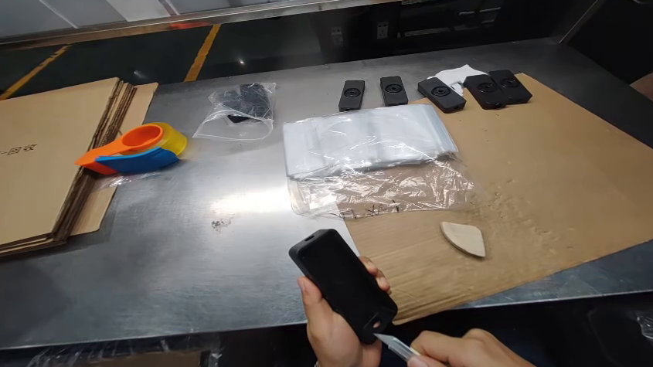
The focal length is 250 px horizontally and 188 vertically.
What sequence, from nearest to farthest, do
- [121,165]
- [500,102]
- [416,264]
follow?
[416,264] → [500,102] → [121,165]

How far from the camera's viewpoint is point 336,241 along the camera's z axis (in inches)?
9.50

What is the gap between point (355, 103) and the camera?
501 mm

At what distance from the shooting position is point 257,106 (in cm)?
48.6

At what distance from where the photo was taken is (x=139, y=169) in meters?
0.508

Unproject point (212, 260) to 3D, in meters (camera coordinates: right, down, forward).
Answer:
(-0.171, 0.152, 0.411)

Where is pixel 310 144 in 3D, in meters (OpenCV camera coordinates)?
(-0.029, -0.098, 0.453)

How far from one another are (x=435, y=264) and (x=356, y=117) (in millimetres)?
346

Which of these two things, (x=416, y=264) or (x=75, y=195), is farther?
(x=75, y=195)

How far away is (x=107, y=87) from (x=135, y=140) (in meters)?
0.317

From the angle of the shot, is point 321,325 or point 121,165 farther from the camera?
point 121,165

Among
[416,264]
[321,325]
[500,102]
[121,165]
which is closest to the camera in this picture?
[321,325]

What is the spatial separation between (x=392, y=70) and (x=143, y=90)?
2.204 feet

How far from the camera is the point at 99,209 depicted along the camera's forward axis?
495 mm

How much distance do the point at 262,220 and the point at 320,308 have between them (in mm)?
235

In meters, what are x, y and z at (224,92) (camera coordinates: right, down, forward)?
(-0.243, -0.291, 0.568)

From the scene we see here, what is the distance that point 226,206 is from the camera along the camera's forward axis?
45.3 centimetres

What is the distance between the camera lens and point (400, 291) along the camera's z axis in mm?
347

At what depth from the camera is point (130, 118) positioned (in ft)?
2.029

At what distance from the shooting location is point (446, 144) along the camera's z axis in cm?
41.1

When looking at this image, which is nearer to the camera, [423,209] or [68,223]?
[423,209]

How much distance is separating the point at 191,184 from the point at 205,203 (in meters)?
0.064

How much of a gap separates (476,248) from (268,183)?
1.164 ft
